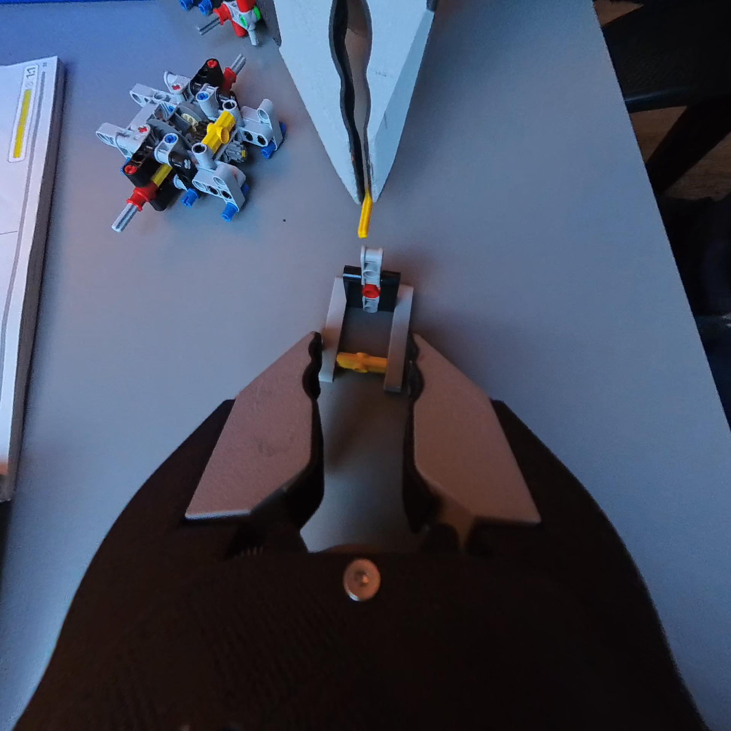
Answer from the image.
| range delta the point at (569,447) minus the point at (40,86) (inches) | -2.1 |
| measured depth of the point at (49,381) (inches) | 6.0 |
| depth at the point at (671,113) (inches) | 40.0 |
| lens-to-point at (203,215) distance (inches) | 6.9 |
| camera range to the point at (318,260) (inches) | 6.6 |
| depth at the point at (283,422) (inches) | 3.4 |
